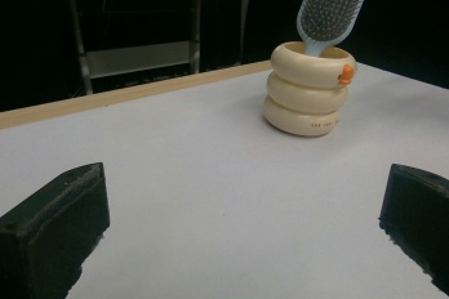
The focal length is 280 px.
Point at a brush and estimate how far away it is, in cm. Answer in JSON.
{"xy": [327, 16], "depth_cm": 32.8}
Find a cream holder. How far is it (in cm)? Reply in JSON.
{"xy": [309, 80], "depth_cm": 31.4}
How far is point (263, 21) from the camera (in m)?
1.54
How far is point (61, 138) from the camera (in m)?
0.31
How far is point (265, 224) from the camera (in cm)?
23.3
